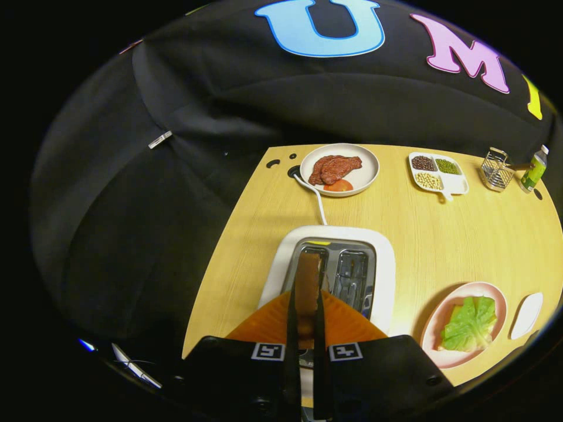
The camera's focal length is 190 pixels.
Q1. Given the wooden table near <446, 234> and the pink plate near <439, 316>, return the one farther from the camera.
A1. That's the wooden table.

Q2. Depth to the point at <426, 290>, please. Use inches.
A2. Maybe 9.0 inches.

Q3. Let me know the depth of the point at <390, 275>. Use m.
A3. The camera is 0.137 metres from the point at <390, 275>.

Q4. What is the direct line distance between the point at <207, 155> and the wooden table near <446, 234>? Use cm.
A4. Close to 78.9 centimetres.

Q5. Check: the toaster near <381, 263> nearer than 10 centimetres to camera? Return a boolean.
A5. False

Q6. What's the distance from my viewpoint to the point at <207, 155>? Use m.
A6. The depth is 0.678 metres.

